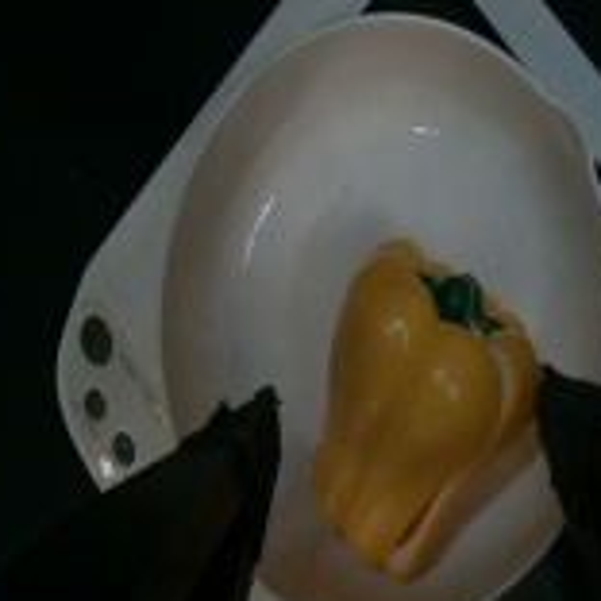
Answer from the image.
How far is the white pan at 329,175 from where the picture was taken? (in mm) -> 195 mm
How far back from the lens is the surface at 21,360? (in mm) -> 242 mm
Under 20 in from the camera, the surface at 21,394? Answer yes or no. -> yes
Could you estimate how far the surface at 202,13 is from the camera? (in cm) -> 23.2 cm
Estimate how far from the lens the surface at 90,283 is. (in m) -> 0.216 m
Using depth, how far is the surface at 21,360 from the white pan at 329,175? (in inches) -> 5.2 in
